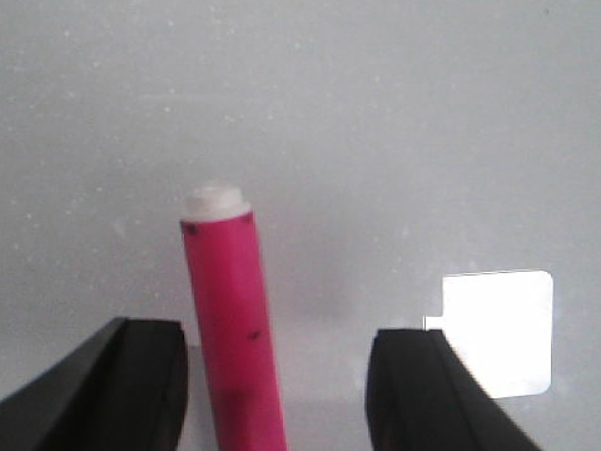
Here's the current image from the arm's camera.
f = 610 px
> closer one? the point at (313, 350) / the point at (87, 424)
Answer in a sentence.
It's the point at (87, 424).
> How far does the camera sit from the point at (473, 23)? Round it. Tell me briefly.
5 inches.
> What's the z-distance of the point at (405, 336) from the camera? Round it. Tell me briefly.
Looks like 4 inches.
> From the camera, how far is the point at (187, 30)? Round it. Tell me briefly.
Depth: 5 inches.
> How far does the point at (507, 358) lie from the point of view of this shot? Round it. Answer in a sentence.
It's roughly 6 inches from the lens.
